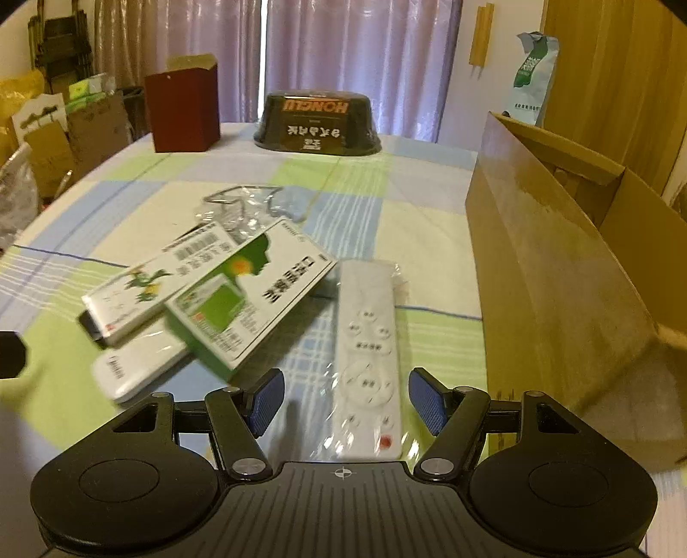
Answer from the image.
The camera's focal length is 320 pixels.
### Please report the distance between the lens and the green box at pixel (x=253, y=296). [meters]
0.186 meters

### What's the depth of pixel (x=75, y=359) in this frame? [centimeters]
17.1 centimeters

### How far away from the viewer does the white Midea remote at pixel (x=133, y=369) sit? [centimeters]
16.2 centimeters

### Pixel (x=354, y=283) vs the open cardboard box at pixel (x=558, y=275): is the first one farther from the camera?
yes

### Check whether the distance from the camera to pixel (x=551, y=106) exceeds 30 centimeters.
yes

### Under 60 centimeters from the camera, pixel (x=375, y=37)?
no

